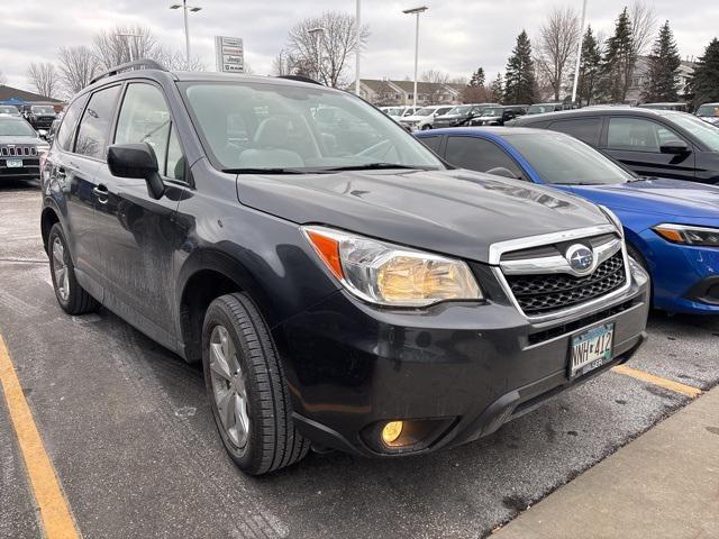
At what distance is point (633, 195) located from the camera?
4312mm

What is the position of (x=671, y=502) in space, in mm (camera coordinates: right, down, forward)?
(1263, 945, 2334)

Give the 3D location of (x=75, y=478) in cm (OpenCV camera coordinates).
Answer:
(-123, 91, 250)

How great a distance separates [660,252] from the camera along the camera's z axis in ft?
13.2

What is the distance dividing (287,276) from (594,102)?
194ft

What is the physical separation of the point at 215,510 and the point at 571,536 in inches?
53.9

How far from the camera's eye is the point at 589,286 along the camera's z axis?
2303 mm

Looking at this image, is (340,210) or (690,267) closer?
(340,210)

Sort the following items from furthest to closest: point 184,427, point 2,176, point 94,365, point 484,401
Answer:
point 2,176
point 94,365
point 184,427
point 484,401

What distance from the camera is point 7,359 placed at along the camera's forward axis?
12.6ft

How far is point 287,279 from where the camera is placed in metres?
2.07

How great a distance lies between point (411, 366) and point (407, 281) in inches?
11.3

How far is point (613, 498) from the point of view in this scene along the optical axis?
2.36 metres

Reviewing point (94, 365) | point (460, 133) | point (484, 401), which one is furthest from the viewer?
point (460, 133)

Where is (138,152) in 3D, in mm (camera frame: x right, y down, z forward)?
(-1022, -543, 2666)

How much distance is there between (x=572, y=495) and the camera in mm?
2377

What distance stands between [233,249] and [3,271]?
511 centimetres

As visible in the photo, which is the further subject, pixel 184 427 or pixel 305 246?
pixel 184 427

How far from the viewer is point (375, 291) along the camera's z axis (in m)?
1.92

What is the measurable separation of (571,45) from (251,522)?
59121mm

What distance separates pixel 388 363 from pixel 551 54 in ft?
195

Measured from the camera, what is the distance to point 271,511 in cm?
229

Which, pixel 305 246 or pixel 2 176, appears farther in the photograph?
pixel 2 176
